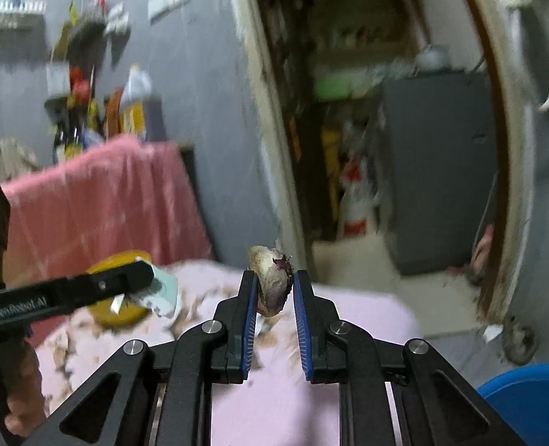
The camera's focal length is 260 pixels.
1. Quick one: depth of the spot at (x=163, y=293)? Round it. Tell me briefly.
The scene depth at the spot at (x=163, y=293) is 16 cm.
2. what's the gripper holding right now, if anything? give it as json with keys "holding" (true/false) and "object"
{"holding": true, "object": "small pale, brownish-purple papery piece"}
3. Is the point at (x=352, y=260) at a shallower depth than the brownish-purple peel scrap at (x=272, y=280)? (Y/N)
N
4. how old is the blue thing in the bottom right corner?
can't tell from the photo
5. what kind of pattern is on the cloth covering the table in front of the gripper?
a floral print
